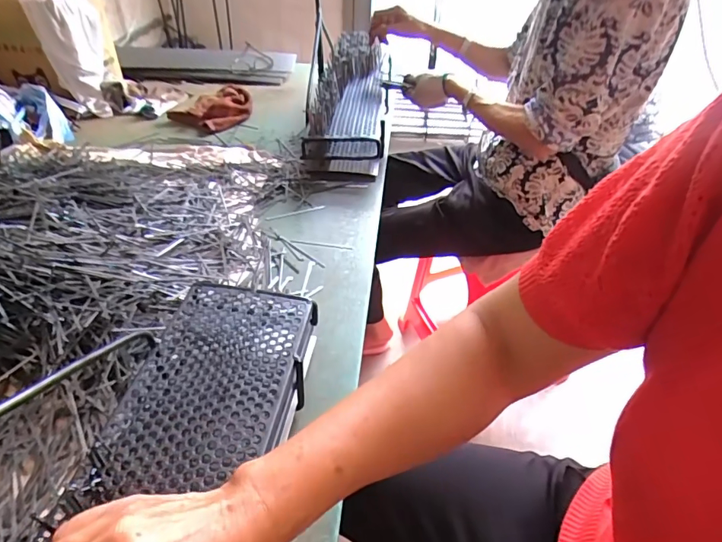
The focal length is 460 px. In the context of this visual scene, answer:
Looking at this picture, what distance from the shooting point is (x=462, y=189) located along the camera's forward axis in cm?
98.3

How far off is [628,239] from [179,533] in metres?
0.287

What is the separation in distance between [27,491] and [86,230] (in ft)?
1.240

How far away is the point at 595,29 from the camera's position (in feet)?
2.252

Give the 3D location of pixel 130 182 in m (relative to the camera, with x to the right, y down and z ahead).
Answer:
(-0.431, -0.166, 0.839)

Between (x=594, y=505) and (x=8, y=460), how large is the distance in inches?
22.20

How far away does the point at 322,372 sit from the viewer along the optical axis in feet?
1.824

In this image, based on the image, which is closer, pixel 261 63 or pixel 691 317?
pixel 691 317

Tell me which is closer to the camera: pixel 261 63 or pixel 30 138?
pixel 30 138

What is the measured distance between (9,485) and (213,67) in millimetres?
1295

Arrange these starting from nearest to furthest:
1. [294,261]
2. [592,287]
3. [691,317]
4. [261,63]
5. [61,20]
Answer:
[691,317], [592,287], [294,261], [61,20], [261,63]

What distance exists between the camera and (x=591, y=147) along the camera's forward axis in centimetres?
84.1

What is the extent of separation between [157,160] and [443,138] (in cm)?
211.1

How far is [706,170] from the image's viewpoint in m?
0.228

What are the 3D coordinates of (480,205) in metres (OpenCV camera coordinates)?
(0.238, -0.133, 0.934)

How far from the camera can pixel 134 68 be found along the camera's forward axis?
139.3cm

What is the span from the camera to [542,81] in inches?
30.80

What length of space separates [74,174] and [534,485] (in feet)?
2.683

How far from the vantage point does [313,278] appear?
684 millimetres

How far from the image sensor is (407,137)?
2617mm

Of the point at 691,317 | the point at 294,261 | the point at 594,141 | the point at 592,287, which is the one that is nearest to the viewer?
the point at 691,317

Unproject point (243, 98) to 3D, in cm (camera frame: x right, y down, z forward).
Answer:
(-31.2, -45.7, 120.4)

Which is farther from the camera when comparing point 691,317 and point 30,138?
point 30,138
